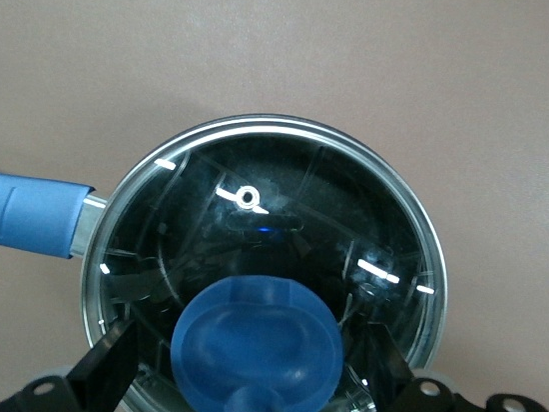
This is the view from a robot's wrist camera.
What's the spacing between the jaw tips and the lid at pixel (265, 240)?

Roughly 3.8 cm.

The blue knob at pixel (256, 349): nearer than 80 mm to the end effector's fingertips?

Yep.

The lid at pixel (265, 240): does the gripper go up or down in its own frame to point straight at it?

Up.

